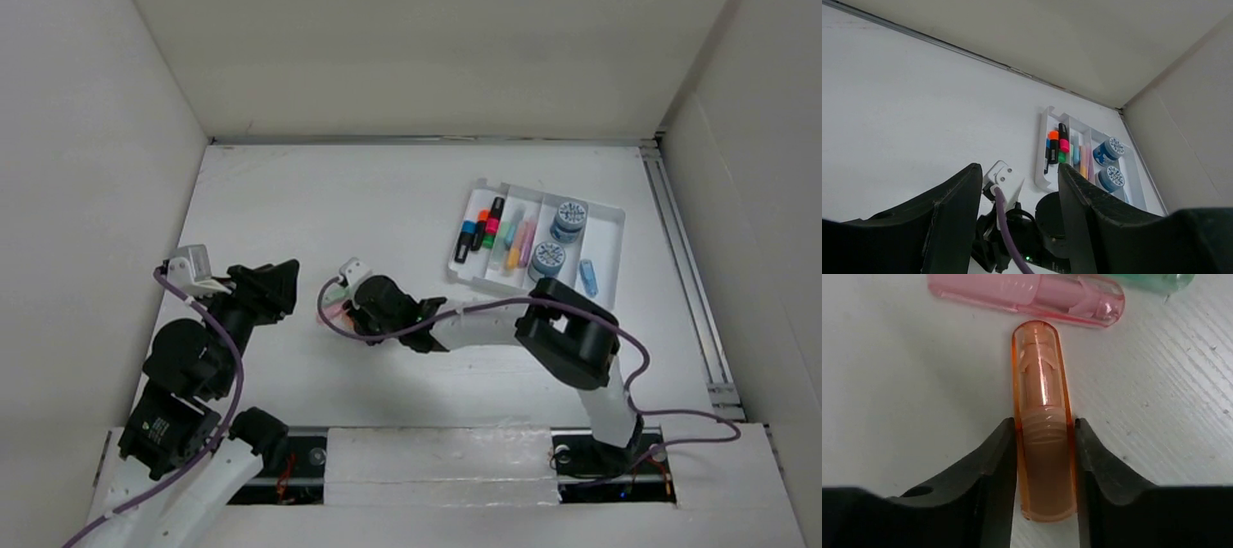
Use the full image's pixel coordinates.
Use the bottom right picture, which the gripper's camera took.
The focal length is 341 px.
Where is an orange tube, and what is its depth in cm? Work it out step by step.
Pixel: (1038, 381)
Endpoints: (1036, 320), (1050, 522)
Size in pixels = sqrt((1050 - 1036)^2 + (522 - 320)^2) = 202 px
Physical size ≈ 8.4 cm
Depth = focal length * physical size / size in pixels = 341 * 8.4 / 202 = 14.2 cm
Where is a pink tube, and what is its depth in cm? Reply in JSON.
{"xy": [1024, 292], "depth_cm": 13.8}
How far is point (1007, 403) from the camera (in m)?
0.15
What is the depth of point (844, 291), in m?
0.16
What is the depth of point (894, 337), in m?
0.16
